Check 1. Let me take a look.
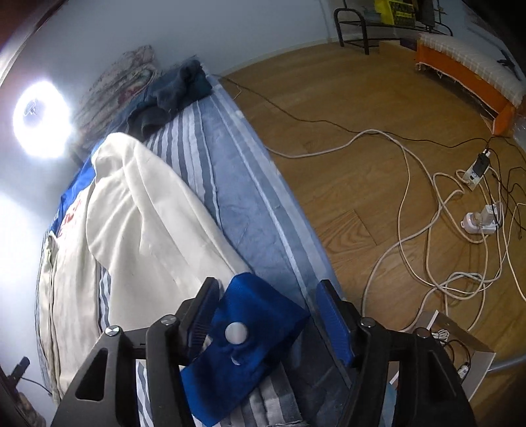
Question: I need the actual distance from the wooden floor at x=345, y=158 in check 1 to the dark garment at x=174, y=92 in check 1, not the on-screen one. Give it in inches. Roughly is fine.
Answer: 22

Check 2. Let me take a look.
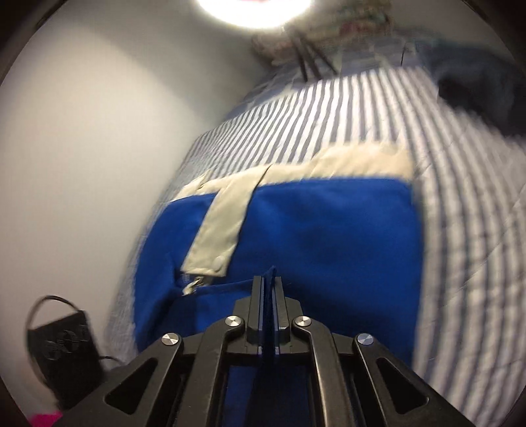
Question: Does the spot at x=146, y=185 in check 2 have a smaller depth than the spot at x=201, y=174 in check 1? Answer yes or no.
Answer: no

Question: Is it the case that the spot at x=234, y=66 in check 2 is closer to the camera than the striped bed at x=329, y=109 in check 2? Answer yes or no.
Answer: no

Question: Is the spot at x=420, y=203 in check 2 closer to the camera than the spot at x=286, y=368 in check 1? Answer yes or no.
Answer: no

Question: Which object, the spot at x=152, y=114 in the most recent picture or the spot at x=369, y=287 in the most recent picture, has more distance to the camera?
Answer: spot at x=152, y=114 in the most recent picture

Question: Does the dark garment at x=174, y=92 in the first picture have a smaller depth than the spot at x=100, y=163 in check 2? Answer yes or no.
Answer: yes

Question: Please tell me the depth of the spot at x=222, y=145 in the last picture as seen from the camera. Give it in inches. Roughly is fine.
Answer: 18

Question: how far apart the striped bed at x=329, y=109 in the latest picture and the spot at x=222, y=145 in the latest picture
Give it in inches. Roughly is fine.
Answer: 10

